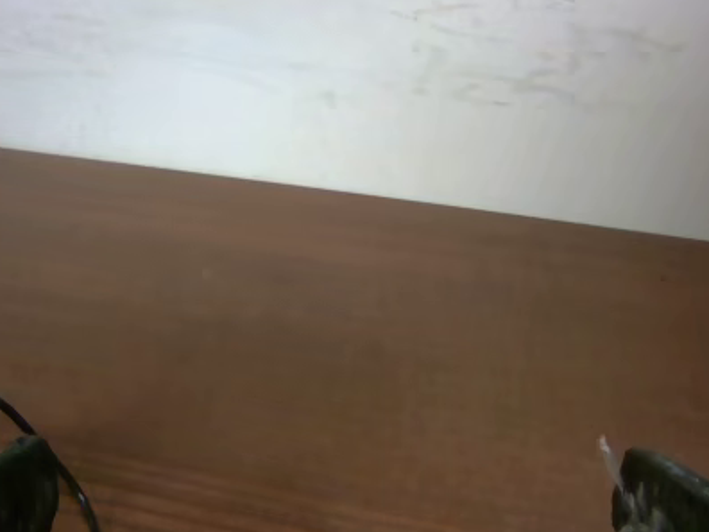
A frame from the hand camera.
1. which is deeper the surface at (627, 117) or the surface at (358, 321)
Looks like the surface at (627, 117).
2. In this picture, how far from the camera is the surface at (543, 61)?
That's 55.5 cm.
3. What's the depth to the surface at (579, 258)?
Close to 55.7 cm.
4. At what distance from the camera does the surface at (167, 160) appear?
That's 63.7 cm.
